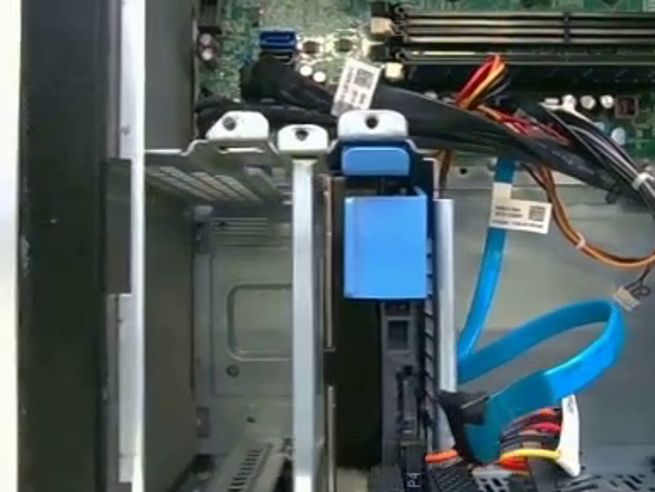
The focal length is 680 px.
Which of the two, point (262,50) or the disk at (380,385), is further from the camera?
point (262,50)

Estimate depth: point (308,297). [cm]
17.5

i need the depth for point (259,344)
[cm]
32.9

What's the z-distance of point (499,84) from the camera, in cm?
25.0

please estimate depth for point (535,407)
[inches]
7.3

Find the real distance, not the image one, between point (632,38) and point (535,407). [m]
0.201

